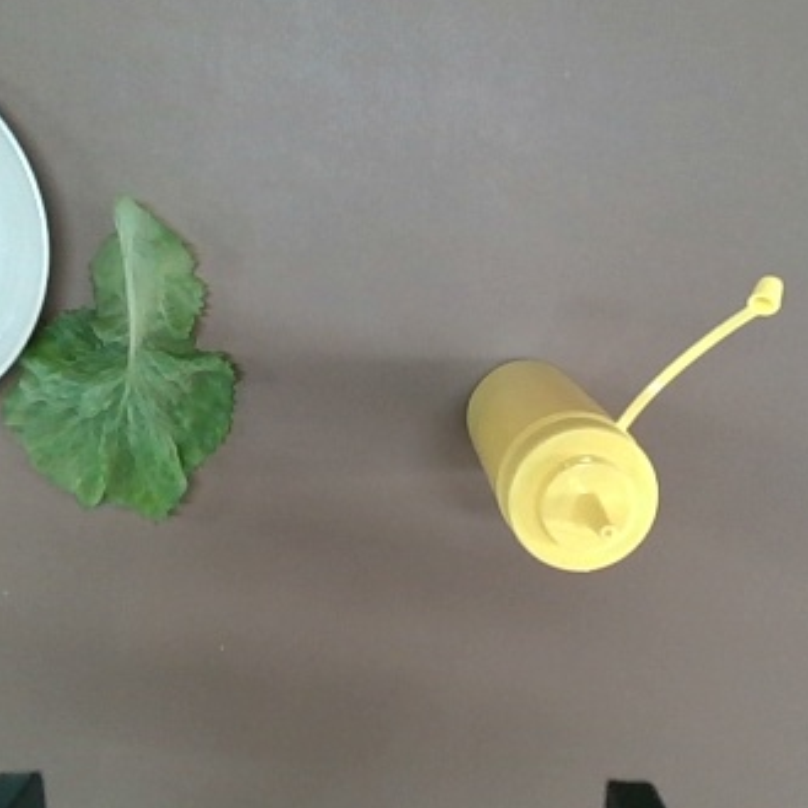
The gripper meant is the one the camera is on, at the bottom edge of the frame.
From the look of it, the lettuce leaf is 51.8 cm from the camera.
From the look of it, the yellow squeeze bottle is 37.6 cm from the camera.
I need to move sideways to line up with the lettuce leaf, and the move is 13.9 cm to the left.
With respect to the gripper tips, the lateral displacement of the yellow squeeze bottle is 8.3 cm to the right.
